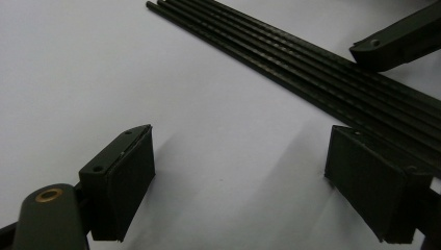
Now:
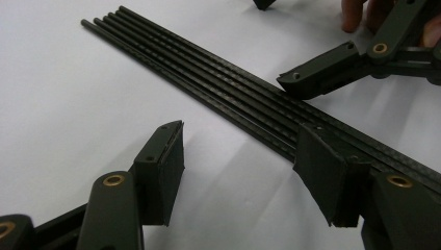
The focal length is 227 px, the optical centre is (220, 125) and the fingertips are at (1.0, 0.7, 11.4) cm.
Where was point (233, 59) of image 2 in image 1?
[298, 34]
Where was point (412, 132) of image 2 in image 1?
out of view
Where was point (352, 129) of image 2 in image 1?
[438, 102]
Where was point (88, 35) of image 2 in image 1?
[153, 16]
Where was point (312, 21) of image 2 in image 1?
out of view
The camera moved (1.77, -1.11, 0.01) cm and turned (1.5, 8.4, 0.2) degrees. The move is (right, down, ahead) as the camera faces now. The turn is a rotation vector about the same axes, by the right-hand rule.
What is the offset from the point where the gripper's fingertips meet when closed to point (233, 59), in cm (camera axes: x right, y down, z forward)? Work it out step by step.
Match in image 1: (298, 34)
Lens distortion: small
Corrected for the turn = (298, 34) rotated by (-1.5, -8.4, -0.2) degrees = (261, 44)
Shift in x = 261 - 233 = 28 px
Pixels from centre = 261 - 220 = 41 px
Depth = (focal length × move right - pixels from centre × move ahead) / shift = (227 × 1.77 - 41 × 0.01) / 28 = (401.79 - 0.41) / 28 = 401.38 / 28 = 14.3 cm
Right of the camera = (x - centre x) × depth / focal length = (233 - 220) × 14.3 / 227 = 0.8 cm
Down from the camera = (y - centre y) × depth / focal length = (59 - 125) × 14.3 / 227 = -4.2 cm
From the fingertips = (right, down, depth) - fingertips = (0.8, -4.2, 14.3) - (1.0, 0.7, 11.4) = (-0.2, -4.9, 2.9) cm
Is that point where the fingertips would close? no
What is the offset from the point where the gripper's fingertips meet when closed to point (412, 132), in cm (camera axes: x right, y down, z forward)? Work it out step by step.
Match in image 1: out of view, so can't triangulate
Depth ≈ 13.9 cm
Right of the camera ≈ 11.9 cm
Down from the camera ≈ 0.5 cm
From the fingertips = (right, down, depth) - fingertips = (11.9, 0.5, 13.9) - (1.0, 0.7, 11.4) = (10.9, -0.2, 2.5) cm
Is that point where the fingertips would close? no
